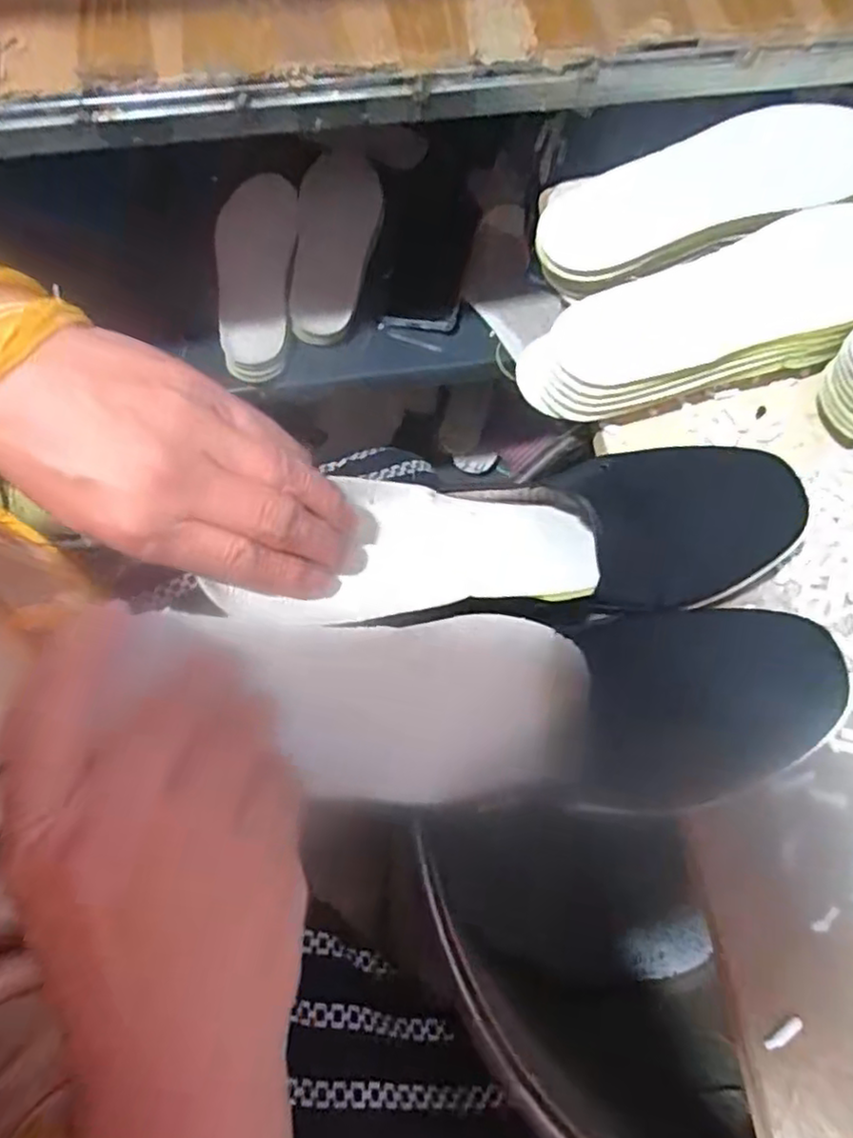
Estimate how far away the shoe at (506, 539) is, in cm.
33.1
